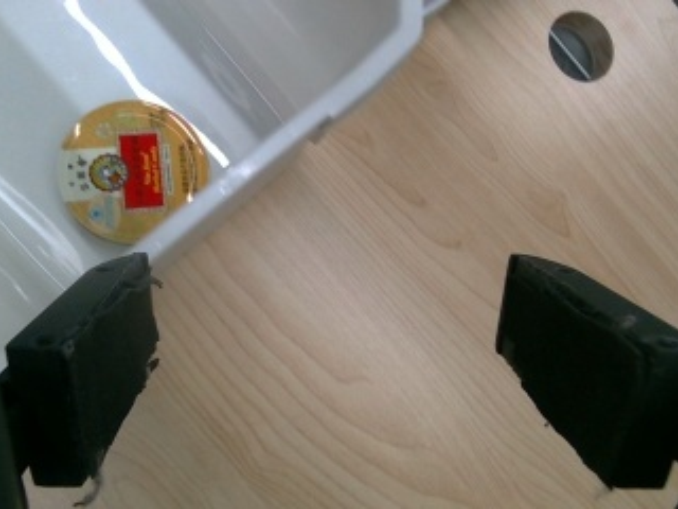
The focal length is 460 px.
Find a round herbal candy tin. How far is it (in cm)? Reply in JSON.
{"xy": [132, 172], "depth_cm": 21.9}
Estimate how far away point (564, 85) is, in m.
0.300
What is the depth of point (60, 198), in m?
0.233
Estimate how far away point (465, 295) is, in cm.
27.2
